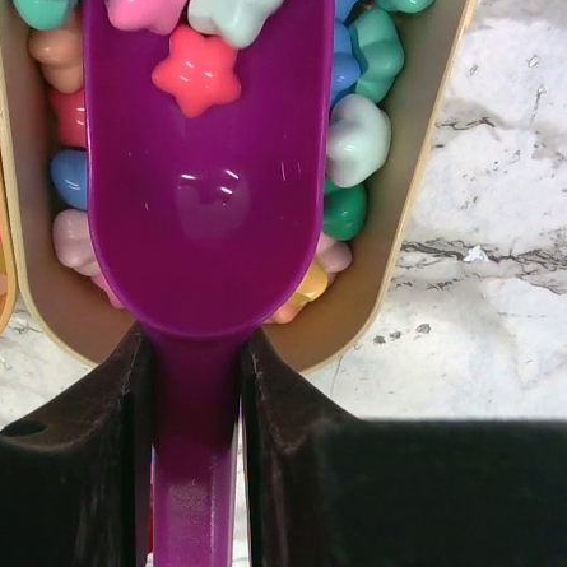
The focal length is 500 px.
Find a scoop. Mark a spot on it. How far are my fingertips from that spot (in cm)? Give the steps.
Where the fingertips would meet: at (206, 330), depth ≈ 14.9 cm
Scoop: at (205, 203), depth ≈ 14.3 cm
Ahead = object depth − fingertip depth = 14.3 − 14.9 = -0.6 cm
Right of the fingertips ≈ 0.0 cm
Down from the fingertips ≈ -3.7 cm
Straight-line distance = √(ahead² + right² + down²) = √((-0.6)² + 0.0² + (-3.7)²) = 3.7 cm
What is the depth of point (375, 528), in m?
0.04
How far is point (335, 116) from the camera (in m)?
0.14
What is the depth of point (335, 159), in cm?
14.0
